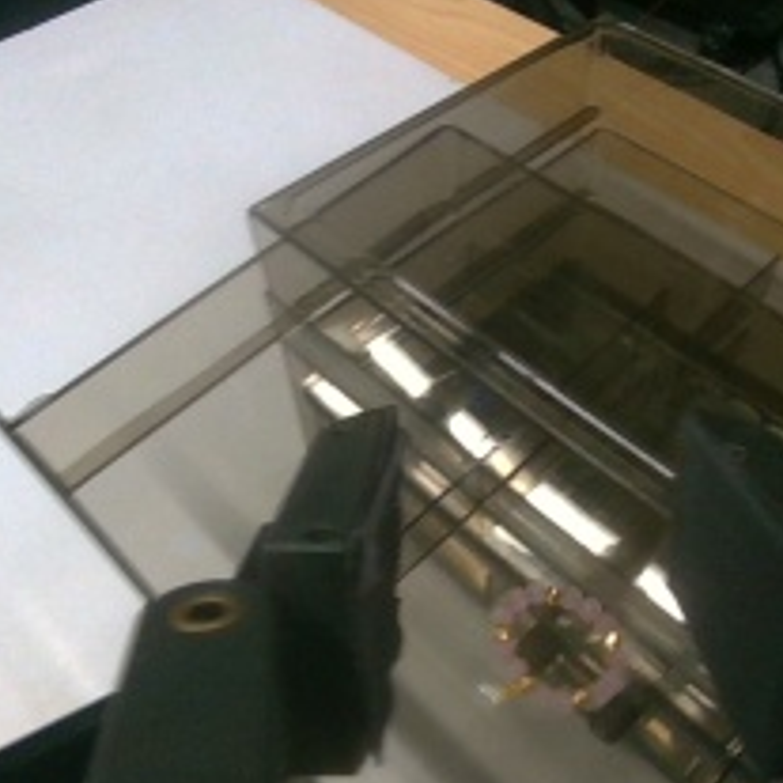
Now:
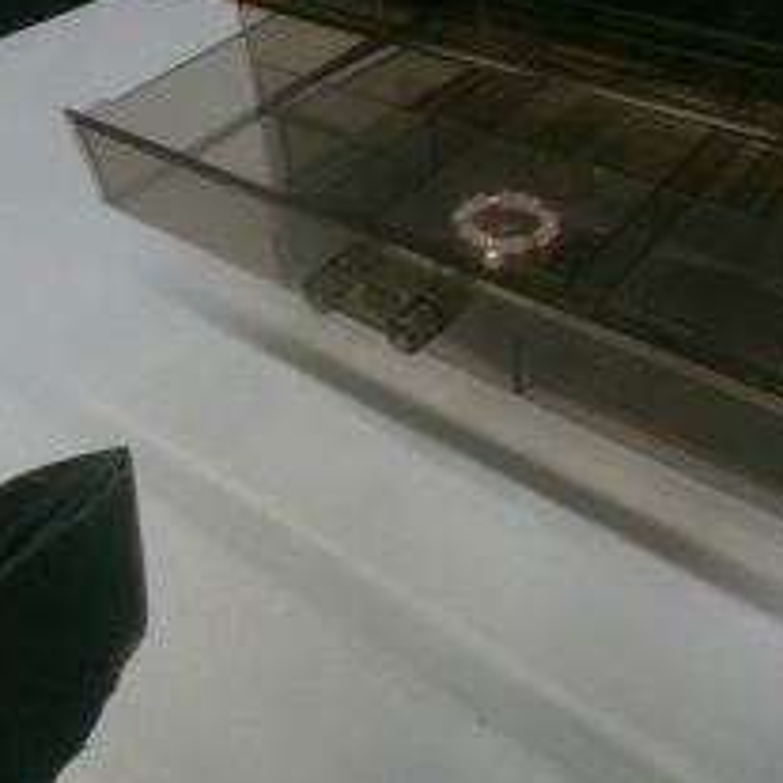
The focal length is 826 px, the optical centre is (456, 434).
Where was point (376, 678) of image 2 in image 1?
out of view
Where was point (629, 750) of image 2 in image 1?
out of view
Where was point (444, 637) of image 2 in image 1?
out of view
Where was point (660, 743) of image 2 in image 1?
out of view
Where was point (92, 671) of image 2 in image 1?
on the gripper
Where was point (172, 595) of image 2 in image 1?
out of view
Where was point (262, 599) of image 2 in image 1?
out of view
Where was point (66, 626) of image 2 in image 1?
on the gripper
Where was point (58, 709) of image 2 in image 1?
on the gripper
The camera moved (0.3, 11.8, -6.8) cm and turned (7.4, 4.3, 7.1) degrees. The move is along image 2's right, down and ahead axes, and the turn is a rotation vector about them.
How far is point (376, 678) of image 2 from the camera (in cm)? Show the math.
In image 1: out of view, so can't triangulate
Depth: about 21.3 cm
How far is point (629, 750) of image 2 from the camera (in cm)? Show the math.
In image 1: out of view, so can't triangulate
Depth: about 19.9 cm
